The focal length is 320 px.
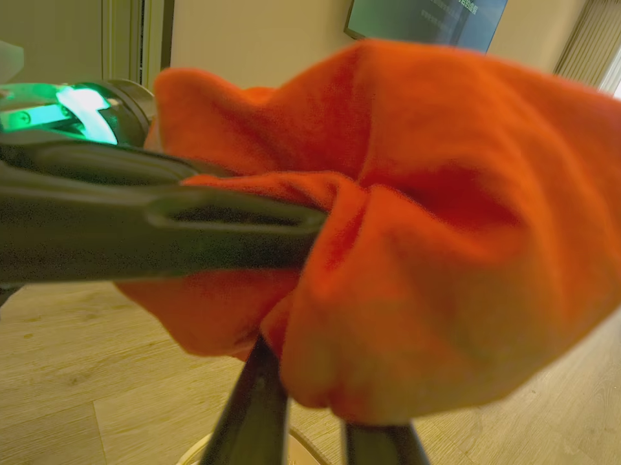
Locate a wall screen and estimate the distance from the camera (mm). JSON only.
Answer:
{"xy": [424, 20], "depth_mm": 1633}

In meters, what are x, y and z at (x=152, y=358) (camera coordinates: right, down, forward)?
(-0.344, 0.275, 0.701)

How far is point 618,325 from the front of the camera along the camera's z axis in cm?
146.9

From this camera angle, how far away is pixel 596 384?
3.343 feet

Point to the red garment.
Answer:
(449, 226)

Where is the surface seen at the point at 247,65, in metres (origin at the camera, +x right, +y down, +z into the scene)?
(-0.272, -0.721, 1.381)

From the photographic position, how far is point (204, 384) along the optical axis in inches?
26.55

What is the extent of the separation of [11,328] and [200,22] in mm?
1172

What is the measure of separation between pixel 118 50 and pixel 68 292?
975 millimetres

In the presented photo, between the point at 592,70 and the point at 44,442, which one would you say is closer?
the point at 44,442

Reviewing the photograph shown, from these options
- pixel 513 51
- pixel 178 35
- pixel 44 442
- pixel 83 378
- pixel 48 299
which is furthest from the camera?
pixel 513 51

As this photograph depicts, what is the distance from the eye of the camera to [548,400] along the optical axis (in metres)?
0.894

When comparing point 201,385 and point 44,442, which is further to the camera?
point 201,385

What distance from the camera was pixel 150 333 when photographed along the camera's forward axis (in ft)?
2.497

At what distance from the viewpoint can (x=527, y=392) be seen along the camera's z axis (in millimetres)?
894

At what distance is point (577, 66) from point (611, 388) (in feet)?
9.997

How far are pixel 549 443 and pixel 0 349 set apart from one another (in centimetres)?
125.3

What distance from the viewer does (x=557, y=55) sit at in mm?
2766

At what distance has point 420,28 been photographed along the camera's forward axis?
5.413ft
